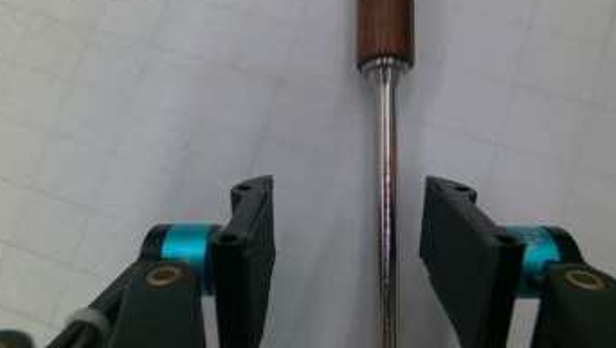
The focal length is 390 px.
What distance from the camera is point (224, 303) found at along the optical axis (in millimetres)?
70

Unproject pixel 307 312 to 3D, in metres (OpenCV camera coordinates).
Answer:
(0.000, 0.043, 0.118)

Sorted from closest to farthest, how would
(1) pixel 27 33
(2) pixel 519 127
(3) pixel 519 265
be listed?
(3) pixel 519 265 → (2) pixel 519 127 → (1) pixel 27 33

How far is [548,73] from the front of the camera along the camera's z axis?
123 millimetres

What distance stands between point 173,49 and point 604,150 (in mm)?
142

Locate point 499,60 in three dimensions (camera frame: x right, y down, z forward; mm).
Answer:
(61, -36, 125)

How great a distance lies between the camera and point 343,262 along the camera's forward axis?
0.12 meters

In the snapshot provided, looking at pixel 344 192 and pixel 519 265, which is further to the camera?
pixel 344 192

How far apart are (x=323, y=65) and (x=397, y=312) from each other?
8.1 centimetres

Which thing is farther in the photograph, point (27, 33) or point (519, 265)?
point (27, 33)

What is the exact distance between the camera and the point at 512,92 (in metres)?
0.12

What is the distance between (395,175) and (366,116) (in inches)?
1.36

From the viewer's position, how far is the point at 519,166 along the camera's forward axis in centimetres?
11.9

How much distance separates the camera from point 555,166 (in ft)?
0.39

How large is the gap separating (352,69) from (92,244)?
10.2 cm

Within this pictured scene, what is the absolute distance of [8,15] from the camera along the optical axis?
0.474ft

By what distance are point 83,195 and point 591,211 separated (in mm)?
160

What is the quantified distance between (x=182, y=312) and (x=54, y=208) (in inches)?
3.94

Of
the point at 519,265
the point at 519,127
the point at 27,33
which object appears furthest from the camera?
the point at 27,33

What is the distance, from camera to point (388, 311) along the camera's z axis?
0.362 ft

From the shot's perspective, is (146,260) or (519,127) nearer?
(146,260)

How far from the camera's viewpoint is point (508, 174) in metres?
0.12

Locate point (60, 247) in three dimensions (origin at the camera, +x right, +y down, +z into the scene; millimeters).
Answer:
(-82, 24, 128)
